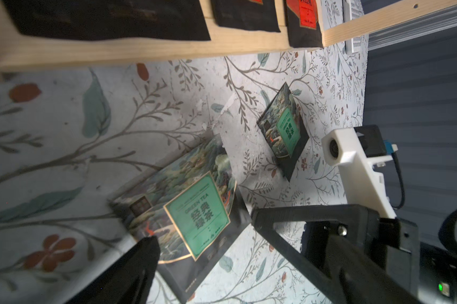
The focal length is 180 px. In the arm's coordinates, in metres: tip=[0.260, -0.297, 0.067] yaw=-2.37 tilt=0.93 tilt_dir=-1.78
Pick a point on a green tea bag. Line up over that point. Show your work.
Green tea bag: pixel (178, 205)
Going straight down, the gripper lands at: (191, 220)
Gap right in the image ≈ -0.010 m
Gap up in the image ≈ 0.011 m
Image right, in the arm's axes = (cos(yaw), sin(yaw)) = (cos(-2.37), sin(-2.37)) = (-0.717, -0.697)
Image up, in the arm's axes = (-sin(yaw), cos(yaw)) = (0.697, -0.717)
Move = gap right · image right + gap up · image up = -0.010 · (-0.717, -0.697) + 0.011 · (0.697, -0.717) = (0.015, -0.001) m
Goal = tip + move = (0.260, -0.297) + (0.015, -0.001) = (0.275, -0.298) m
Distance to move = √(0.015² + (-0.001)²) = 0.015 m
Lined up before moving (within 0.02 m)? 0.015 < 0.02, so yes
